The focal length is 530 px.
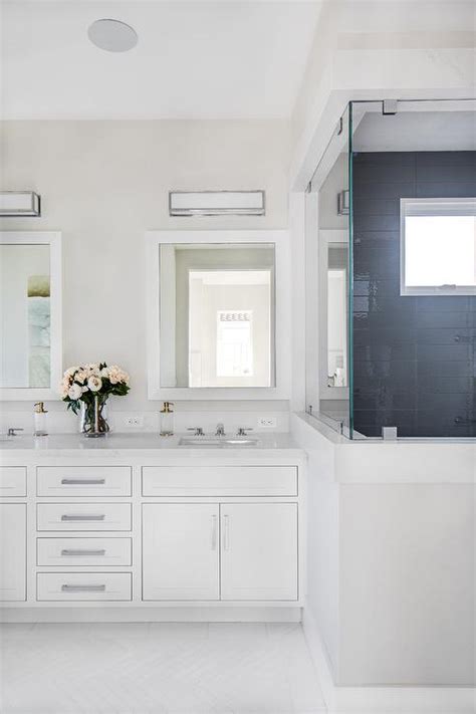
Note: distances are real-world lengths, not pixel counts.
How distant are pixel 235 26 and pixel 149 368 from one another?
181 cm

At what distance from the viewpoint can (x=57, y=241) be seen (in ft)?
10.5

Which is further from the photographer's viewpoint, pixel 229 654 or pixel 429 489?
pixel 229 654

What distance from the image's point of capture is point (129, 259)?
3201mm

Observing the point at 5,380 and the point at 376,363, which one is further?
the point at 5,380

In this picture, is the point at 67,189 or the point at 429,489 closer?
the point at 429,489

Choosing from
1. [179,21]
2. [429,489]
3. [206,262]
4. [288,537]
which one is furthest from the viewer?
[206,262]

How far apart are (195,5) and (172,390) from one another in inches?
75.8

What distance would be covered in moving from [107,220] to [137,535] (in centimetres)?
182

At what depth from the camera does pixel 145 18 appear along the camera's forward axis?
223 cm

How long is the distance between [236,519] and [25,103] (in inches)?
101

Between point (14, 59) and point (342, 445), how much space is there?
7.75 ft

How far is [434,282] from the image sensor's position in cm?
190

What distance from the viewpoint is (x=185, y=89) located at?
112 inches

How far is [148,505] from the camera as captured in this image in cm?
265

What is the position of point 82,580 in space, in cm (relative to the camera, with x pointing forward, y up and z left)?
(265, -111, 77)

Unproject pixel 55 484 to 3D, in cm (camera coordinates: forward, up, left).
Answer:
(268, -64, 92)

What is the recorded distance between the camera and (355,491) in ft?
6.19

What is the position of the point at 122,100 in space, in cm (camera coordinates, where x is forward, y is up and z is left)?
(299, 144, 65)

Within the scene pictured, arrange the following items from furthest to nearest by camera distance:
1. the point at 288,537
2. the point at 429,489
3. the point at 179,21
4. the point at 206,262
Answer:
the point at 206,262
the point at 288,537
the point at 179,21
the point at 429,489

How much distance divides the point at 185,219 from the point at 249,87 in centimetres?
79

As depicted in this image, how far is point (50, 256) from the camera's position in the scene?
320 cm

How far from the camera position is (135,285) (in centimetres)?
320
